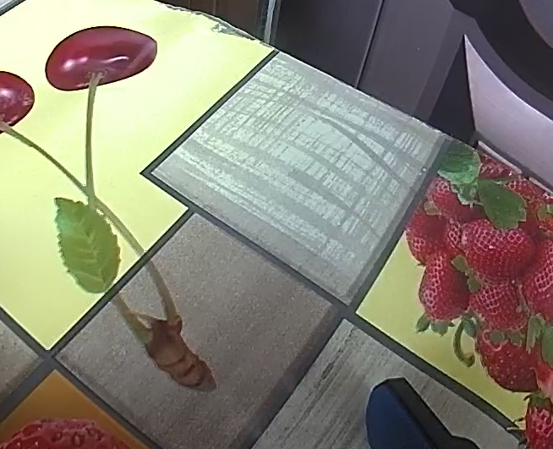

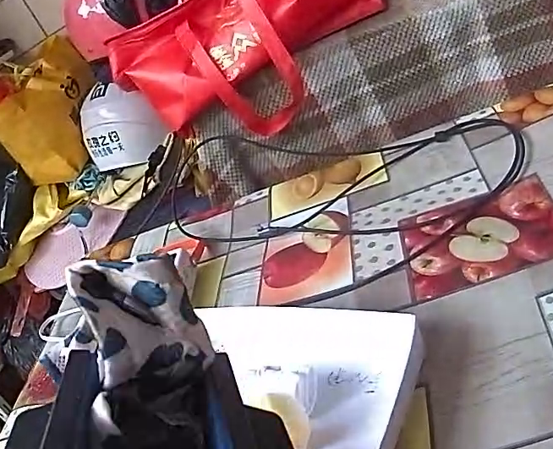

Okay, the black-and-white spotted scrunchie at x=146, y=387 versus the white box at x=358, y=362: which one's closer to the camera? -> The black-and-white spotted scrunchie.
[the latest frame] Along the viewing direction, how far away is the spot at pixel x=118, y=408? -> 10 cm.
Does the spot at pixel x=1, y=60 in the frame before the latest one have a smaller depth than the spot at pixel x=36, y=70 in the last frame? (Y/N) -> Y.
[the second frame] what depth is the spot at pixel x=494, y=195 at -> 51 cm.
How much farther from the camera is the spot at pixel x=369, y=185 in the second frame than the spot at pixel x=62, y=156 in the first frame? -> 49 cm.
